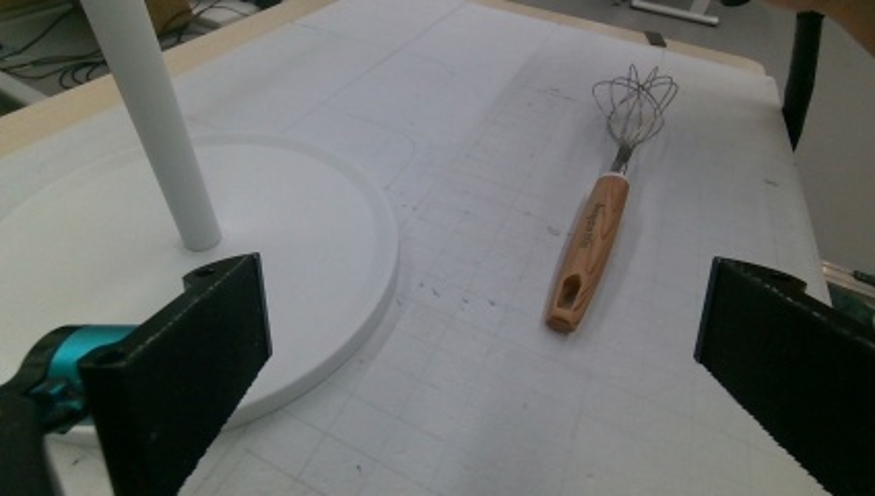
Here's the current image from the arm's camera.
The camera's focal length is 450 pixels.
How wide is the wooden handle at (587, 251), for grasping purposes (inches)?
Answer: About 0.9 inches
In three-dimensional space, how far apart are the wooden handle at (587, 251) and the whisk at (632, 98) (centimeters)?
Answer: About 25.6 centimeters
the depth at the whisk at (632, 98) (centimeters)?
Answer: About 43.0 centimeters
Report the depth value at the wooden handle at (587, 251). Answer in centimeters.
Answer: About 24.8 centimeters
